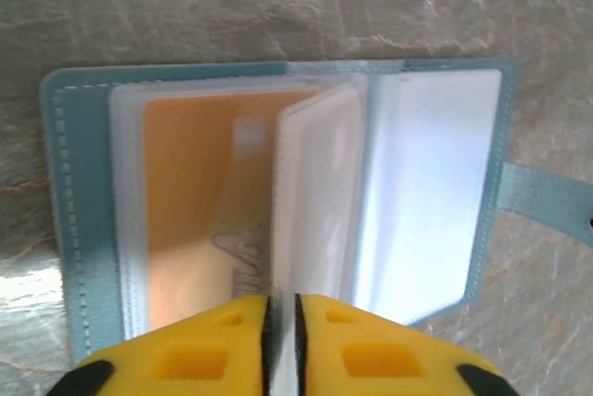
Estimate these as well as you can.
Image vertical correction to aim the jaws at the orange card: up
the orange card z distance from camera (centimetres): 10
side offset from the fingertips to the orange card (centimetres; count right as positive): -2
